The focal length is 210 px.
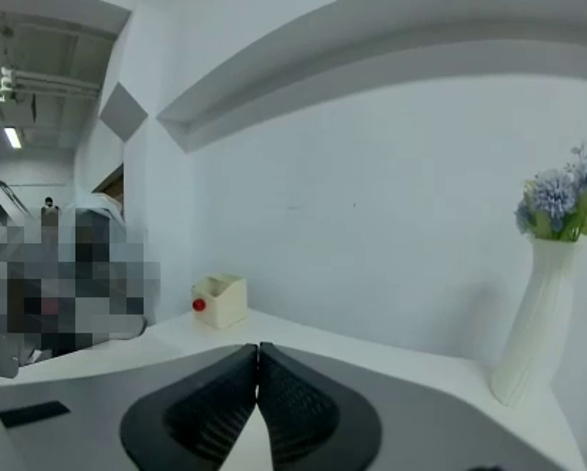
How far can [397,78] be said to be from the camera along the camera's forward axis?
457mm

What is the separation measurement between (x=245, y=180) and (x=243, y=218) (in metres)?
0.138

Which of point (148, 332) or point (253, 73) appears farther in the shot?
point (253, 73)

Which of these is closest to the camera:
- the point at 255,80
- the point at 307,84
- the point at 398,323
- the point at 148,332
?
the point at 148,332

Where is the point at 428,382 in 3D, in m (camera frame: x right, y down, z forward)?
(0.233, 0.241, 0.293)

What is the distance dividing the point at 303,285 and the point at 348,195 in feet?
0.951

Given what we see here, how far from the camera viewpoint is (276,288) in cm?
69.1

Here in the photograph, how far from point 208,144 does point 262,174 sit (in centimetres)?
35.2

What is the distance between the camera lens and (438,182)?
44.0 centimetres

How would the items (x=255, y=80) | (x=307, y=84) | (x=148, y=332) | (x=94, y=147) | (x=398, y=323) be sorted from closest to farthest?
1. (x=148, y=332)
2. (x=398, y=323)
3. (x=307, y=84)
4. (x=255, y=80)
5. (x=94, y=147)

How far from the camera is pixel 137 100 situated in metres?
0.695

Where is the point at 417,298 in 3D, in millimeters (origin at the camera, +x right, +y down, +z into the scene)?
(298, 147, 475)

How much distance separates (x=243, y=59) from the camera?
0.531 metres

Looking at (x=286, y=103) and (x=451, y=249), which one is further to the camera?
(x=286, y=103)

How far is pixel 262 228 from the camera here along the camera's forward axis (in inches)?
27.91

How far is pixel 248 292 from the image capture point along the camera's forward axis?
76.2 cm

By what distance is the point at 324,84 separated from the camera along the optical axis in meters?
0.557

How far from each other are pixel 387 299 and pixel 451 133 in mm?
419

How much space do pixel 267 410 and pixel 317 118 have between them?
2.147ft

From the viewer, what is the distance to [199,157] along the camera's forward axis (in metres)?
0.873

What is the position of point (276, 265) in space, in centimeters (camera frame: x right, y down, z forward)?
(-5.4, 9.7, 68.6)

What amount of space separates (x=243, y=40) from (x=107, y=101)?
798 mm
